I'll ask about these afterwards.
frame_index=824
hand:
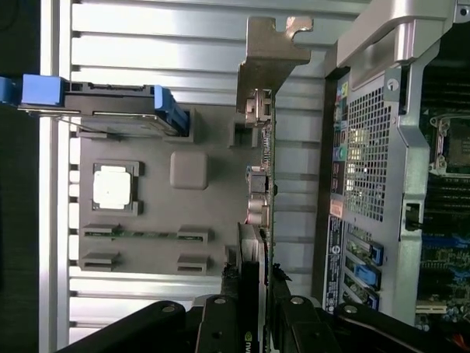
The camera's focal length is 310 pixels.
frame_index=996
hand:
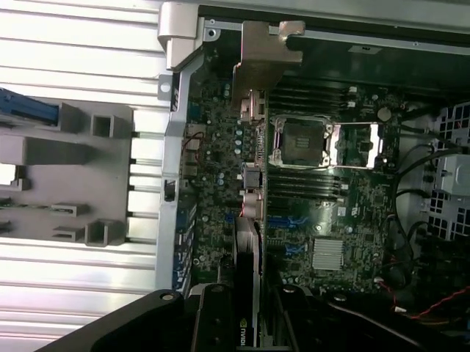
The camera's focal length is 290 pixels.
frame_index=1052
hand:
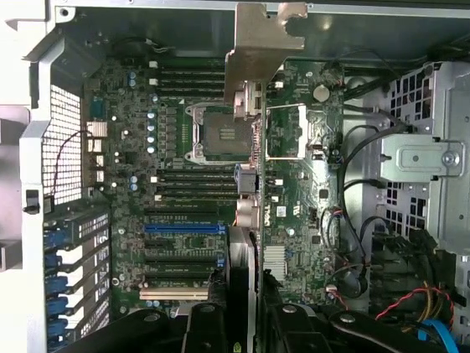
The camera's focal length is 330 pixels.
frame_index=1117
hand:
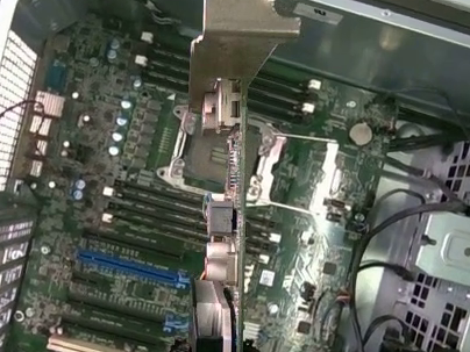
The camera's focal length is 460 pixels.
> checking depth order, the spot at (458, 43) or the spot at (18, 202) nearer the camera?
spot at (458, 43)
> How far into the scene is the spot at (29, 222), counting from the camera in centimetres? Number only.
36.9
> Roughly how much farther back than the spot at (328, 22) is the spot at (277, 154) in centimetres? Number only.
9.4
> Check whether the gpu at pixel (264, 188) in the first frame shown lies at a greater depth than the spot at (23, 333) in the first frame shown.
No.
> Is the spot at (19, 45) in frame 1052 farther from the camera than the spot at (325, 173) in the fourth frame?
No.
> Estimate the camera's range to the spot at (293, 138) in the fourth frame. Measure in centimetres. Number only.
41.3
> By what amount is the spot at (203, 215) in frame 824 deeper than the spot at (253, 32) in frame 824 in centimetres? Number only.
26.4
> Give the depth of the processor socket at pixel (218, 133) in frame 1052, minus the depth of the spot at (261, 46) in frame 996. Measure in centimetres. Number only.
29.1
